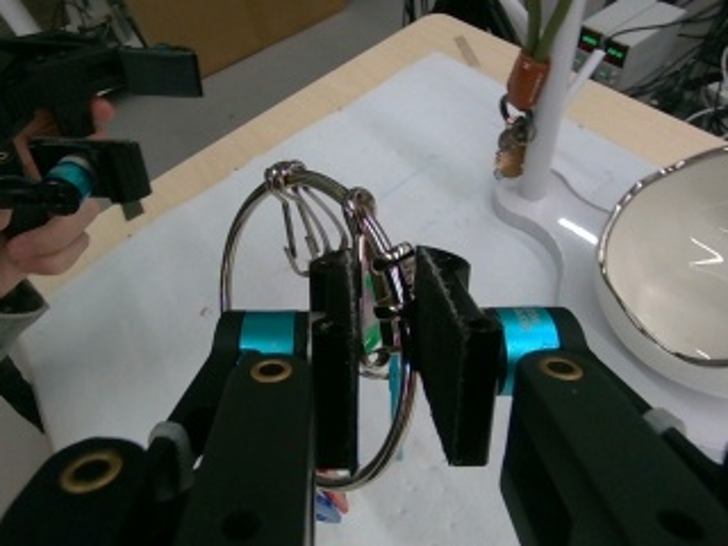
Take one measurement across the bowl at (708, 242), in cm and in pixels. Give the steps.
Actual size ~ 13.1 cm
Opposite edges: (706, 153), (706, 392)
Apparent size = 392 - 153 = 239 px
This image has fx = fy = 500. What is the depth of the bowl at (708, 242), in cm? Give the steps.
Depth = focal length * actual size / apparent size = 500 * 13.1 / 239 = 27.4 cm
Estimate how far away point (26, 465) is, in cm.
112.1
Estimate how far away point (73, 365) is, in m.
0.40
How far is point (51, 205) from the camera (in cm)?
17.7
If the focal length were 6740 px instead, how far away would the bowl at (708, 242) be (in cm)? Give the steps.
Depth = focal length * actual size / apparent size = 6740 * 13.1 / 239 = 369.4 cm
